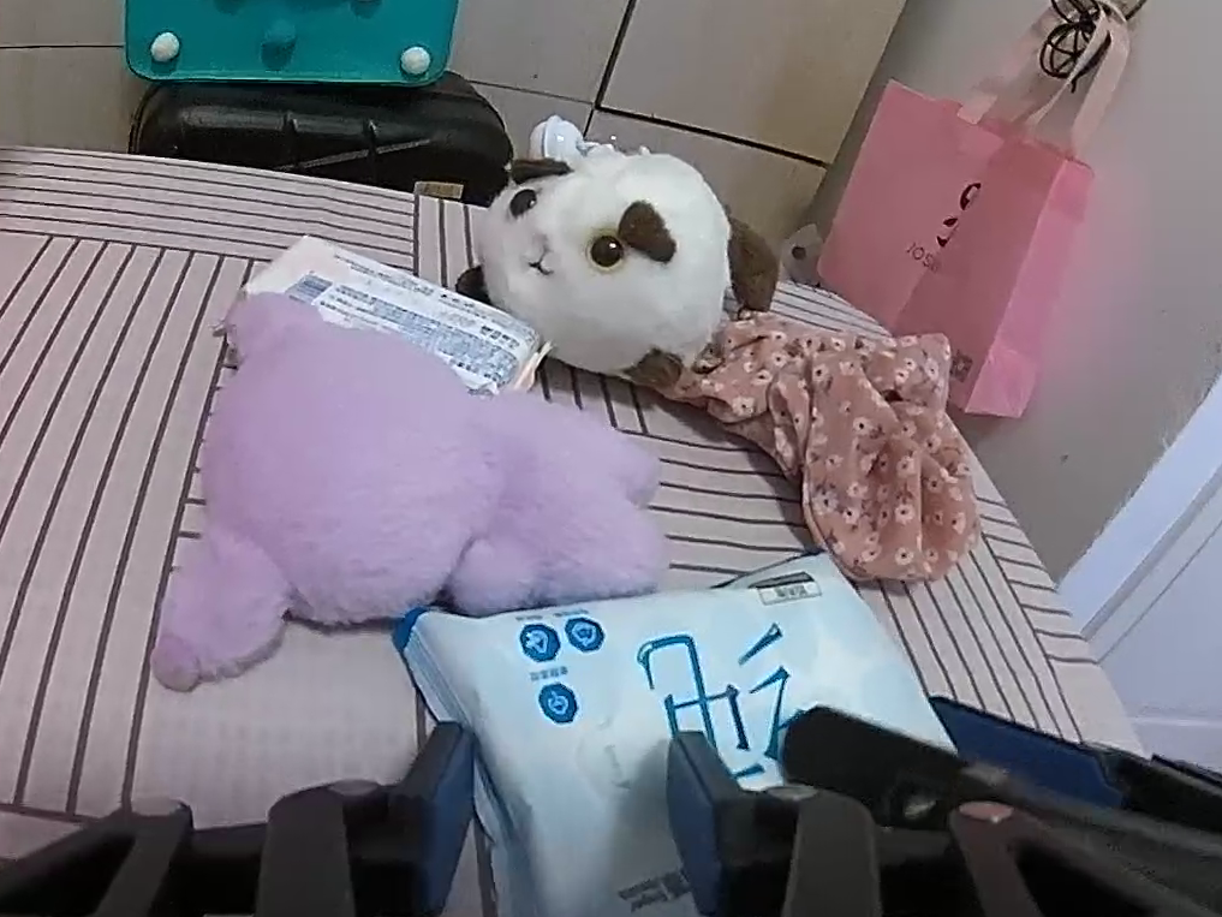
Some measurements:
Q1. In this image, is the white panda plush at column 617, row 252 narrower than 1.6 inches?
A1. No

Q2. Compute the depth of the white panda plush at column 617, row 252 in camera coordinates. Measure in inches. Round it.
A2. Around 9 inches

Q3. What is the Euclidean distance between the purple plush at column 363, row 486 and the white panda plush at column 617, row 252 in inches? Round it.
A3. Around 4 inches

Q4. How far does the purple plush at column 363, row 486 lie from the point of view of this shot in inches? Round it.
A4. Around 7 inches

